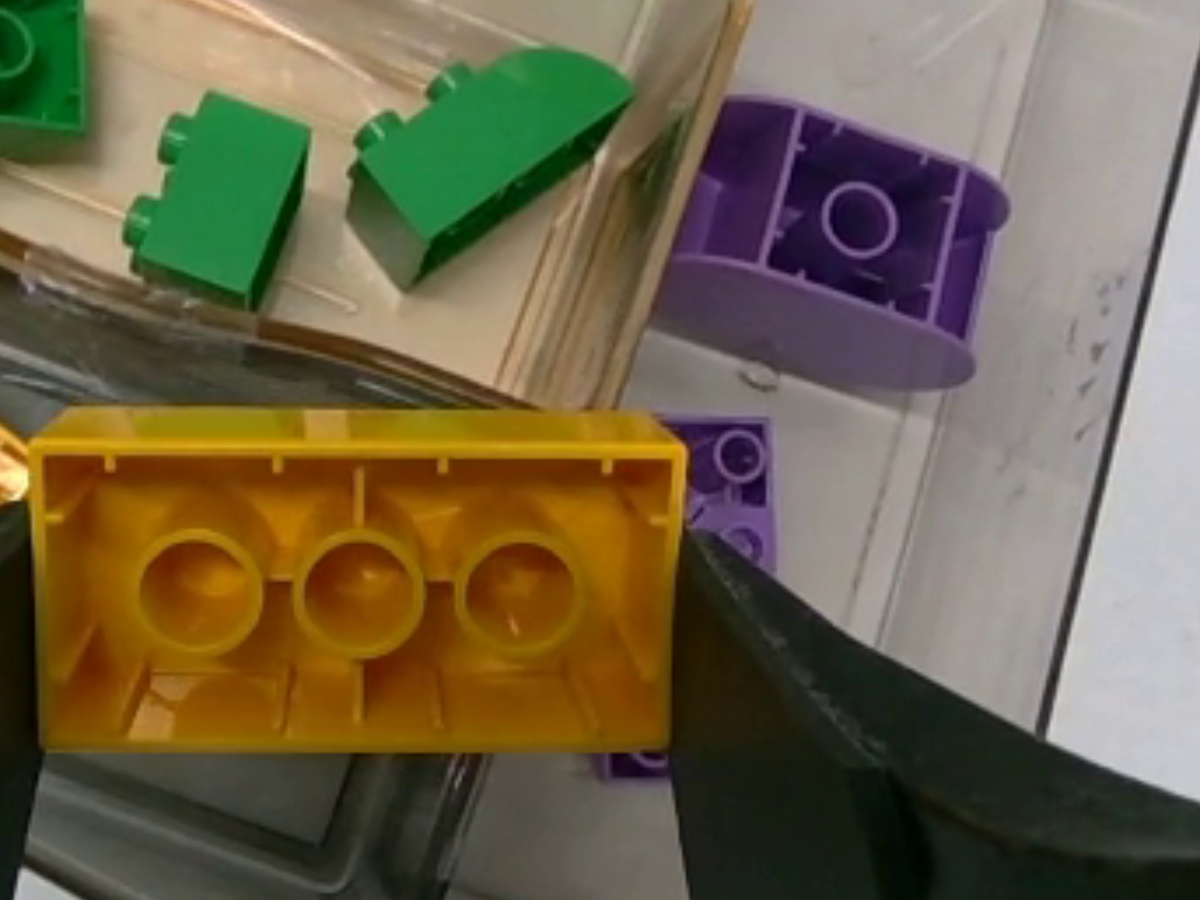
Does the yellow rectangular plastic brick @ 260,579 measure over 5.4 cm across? no
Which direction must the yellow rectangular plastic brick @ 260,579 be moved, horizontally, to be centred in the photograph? right
